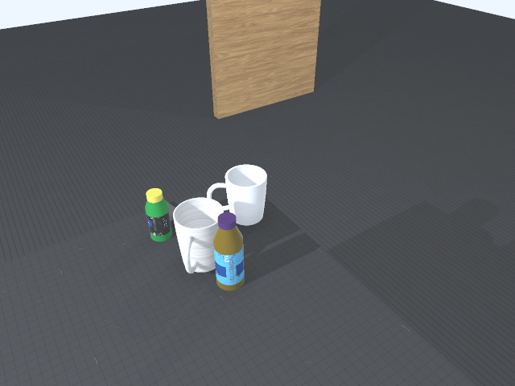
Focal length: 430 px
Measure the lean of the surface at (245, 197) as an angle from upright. approx. 3 deg
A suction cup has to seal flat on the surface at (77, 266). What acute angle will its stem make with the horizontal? approx. 90 deg
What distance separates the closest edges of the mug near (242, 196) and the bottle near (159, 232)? approx. 8 centimetres
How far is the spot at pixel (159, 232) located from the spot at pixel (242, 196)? approx. 18 centimetres
